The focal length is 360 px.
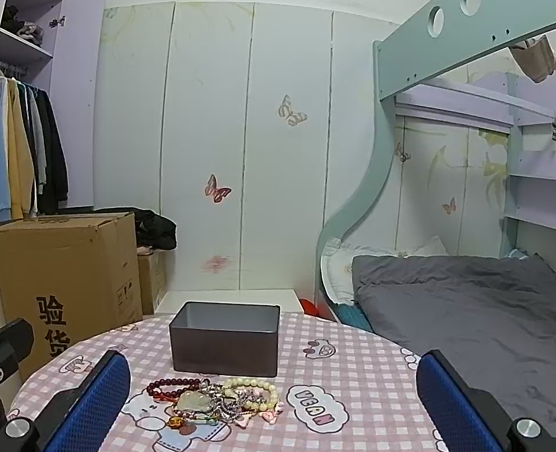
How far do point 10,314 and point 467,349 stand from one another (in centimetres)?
146.0

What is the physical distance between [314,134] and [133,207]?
93.0 cm

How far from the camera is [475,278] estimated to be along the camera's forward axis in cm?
138.6

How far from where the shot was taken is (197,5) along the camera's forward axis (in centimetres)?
151.9

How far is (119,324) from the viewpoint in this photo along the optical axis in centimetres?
102.4

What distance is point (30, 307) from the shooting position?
3.101 ft

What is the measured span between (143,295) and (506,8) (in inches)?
61.92

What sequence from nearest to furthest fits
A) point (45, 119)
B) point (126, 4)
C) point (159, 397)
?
point (159, 397), point (45, 119), point (126, 4)

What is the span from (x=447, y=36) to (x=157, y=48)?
1289mm

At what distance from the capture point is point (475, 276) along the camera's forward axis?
1391 mm

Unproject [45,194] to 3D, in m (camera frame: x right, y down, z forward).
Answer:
(-1.004, -0.155, 1.317)

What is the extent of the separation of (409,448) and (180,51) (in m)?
1.757

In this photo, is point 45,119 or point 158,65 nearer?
point 45,119

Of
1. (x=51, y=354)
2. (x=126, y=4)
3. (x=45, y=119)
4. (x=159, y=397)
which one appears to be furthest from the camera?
(x=126, y=4)

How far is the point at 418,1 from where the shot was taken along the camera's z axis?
5.375 feet

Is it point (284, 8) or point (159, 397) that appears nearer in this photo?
point (159, 397)

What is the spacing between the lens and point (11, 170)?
1.055m

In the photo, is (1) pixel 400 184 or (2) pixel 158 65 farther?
(1) pixel 400 184

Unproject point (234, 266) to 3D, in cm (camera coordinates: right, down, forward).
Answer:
(-21.1, 19.3, 172.1)

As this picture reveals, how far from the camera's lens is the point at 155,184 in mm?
1626

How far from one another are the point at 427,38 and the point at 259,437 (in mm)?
1318

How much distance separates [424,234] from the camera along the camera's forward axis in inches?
70.11

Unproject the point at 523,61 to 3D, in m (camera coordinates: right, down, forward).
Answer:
(0.658, -0.458, 0.722)
